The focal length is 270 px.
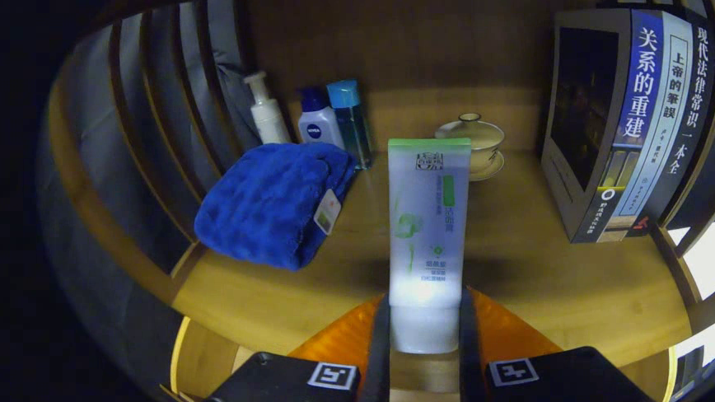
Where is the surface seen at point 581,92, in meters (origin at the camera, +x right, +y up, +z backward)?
(0.219, 0.128, -0.181)

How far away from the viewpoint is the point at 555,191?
0.281 m

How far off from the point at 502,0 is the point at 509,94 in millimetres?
177

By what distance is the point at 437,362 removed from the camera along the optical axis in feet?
0.583

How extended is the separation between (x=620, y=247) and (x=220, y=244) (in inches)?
18.41

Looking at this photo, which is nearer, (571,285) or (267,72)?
(571,285)

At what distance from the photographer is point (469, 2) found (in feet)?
0.832

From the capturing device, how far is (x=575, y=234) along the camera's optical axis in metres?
0.215

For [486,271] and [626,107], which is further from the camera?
[486,271]

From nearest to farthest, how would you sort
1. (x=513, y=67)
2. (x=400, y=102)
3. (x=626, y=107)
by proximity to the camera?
(x=626, y=107), (x=513, y=67), (x=400, y=102)

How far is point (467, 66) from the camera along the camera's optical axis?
33.2 centimetres

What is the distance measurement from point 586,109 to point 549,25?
196 millimetres

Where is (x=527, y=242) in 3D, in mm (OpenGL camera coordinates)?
(181, -55, -248)

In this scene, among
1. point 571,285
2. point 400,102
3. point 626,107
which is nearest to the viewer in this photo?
point 626,107

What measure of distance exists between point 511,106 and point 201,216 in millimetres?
488

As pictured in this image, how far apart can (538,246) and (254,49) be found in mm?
578

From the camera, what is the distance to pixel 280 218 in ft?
0.974

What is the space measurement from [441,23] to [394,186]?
13.44 inches

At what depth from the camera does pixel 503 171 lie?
34.8 centimetres

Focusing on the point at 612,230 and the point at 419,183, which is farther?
the point at 612,230

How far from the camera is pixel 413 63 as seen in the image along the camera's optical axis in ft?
1.171

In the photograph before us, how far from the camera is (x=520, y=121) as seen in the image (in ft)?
1.194

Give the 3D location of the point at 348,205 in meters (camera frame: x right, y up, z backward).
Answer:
(-0.014, -0.007, -0.379)
